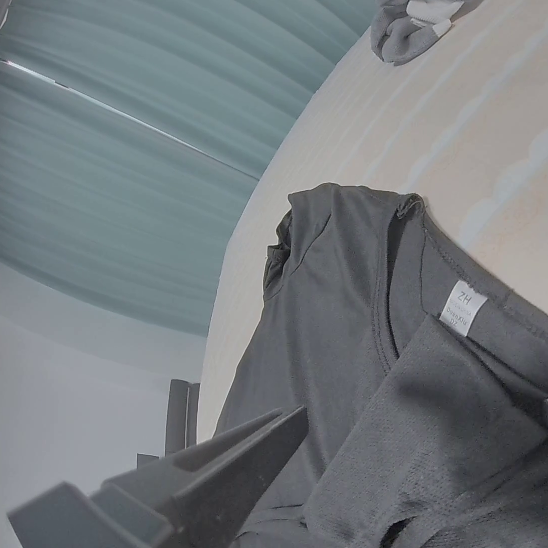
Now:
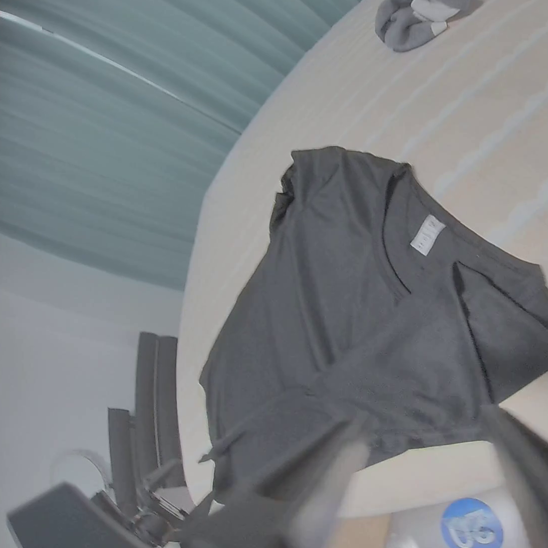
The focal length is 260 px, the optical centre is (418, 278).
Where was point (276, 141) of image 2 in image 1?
[282, 186]
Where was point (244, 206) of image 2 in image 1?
[252, 258]
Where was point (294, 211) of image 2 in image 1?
[289, 269]
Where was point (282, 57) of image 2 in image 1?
[293, 102]
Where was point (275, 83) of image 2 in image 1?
[288, 128]
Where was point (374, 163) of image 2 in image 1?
[370, 201]
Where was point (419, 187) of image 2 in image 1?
[438, 232]
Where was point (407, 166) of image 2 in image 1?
[416, 199]
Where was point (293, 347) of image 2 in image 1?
hidden
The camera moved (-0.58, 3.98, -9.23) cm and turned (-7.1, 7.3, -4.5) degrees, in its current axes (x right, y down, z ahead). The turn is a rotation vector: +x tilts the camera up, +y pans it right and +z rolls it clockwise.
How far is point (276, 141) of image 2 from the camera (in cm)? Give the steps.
Same point in image 1: (282, 186)
Lens distortion: too large to triangulate
Depth ≈ 58.3 cm
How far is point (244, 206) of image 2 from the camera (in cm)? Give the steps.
Same point in image 1: (252, 258)
Lens distortion: too large to triangulate
Depth ≈ 57.6 cm
